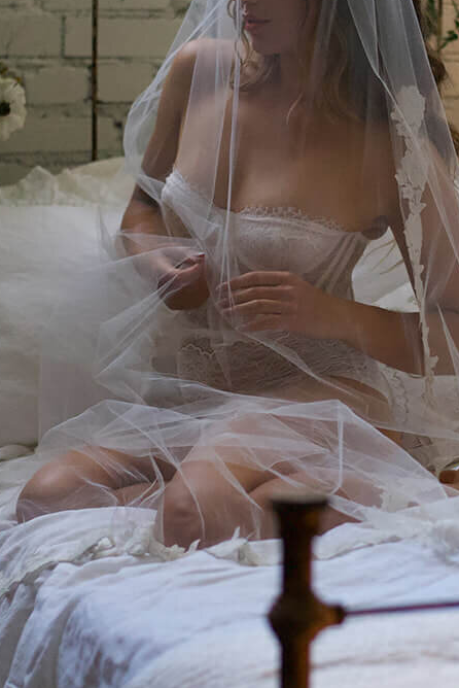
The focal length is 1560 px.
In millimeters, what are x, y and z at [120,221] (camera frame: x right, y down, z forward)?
(-183, -206, 2651)

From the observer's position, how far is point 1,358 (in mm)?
2586

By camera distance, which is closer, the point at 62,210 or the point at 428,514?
the point at 428,514

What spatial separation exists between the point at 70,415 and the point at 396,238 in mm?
575

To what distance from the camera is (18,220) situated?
2.81 meters

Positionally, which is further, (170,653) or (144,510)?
(144,510)

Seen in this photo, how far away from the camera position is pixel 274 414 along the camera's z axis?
2.20 meters

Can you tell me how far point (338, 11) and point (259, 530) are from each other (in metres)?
0.88

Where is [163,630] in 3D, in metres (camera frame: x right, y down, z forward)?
(-0.07, 0.29, 1.61)

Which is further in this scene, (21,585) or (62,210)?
(62,210)

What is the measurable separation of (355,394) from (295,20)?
597 mm

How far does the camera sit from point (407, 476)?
83.8 inches

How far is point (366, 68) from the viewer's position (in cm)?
243

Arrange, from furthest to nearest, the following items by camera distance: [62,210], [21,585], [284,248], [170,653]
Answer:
[62,210] → [284,248] → [21,585] → [170,653]

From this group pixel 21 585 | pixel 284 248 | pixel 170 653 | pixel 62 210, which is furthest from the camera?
pixel 62 210

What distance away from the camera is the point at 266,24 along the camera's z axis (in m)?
2.44

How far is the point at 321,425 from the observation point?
218cm

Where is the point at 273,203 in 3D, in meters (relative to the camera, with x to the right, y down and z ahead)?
(0.07, -0.22, 2.41)

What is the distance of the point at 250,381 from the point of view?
2.37 meters

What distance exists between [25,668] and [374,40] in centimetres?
108

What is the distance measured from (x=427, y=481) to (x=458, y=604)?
90 centimetres

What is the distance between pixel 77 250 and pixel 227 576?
3.55 ft

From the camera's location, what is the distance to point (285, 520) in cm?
114
